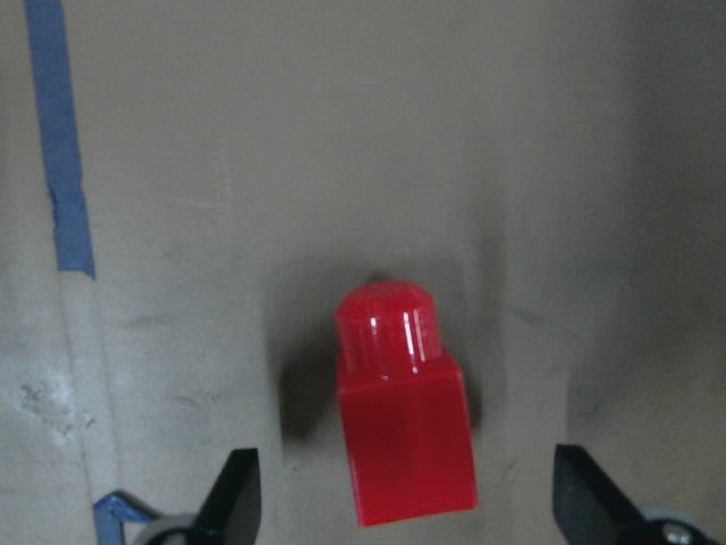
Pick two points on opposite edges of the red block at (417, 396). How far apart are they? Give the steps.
Actual span ≈ 3.1 cm
Edges: (340, 409), (463, 389)
Span in the image = sqrt((463 - 340)^2 + (409 - 389)^2) = 125 px
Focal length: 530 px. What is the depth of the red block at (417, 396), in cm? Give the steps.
Depth = focal length * actual span / span in the image = 530 * 3.1 / 125 = 13.1 cm
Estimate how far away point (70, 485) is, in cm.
16.3
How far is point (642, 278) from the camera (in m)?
0.161
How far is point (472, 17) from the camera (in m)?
0.147
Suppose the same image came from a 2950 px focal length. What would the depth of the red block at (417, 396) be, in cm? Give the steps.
Depth = focal length * actual span / span in the image = 2950 * 3.1 / 125 = 73.2 cm
